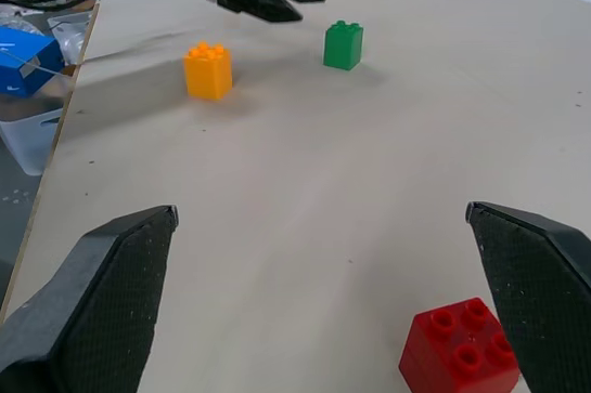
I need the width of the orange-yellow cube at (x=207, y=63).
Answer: 40 mm
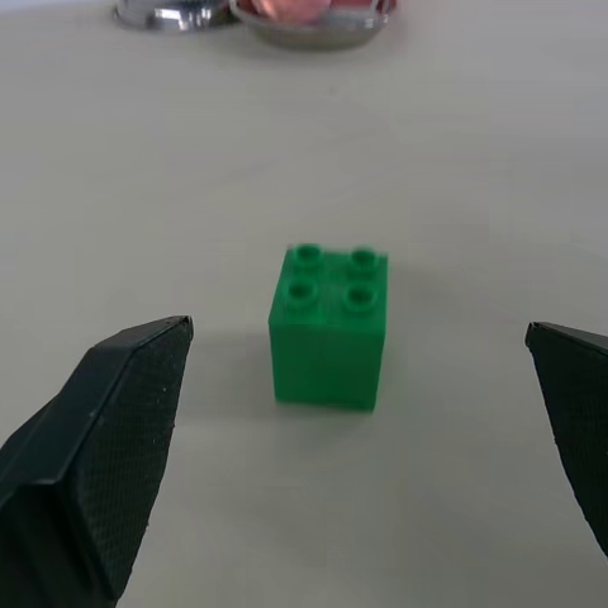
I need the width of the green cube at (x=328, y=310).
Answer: 32 mm
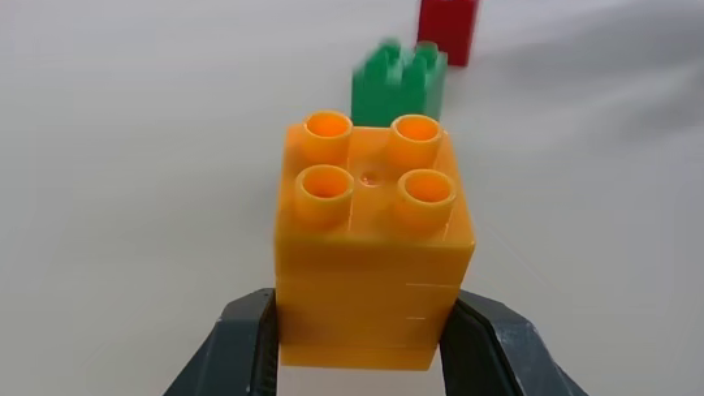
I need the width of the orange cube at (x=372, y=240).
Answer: 33 mm
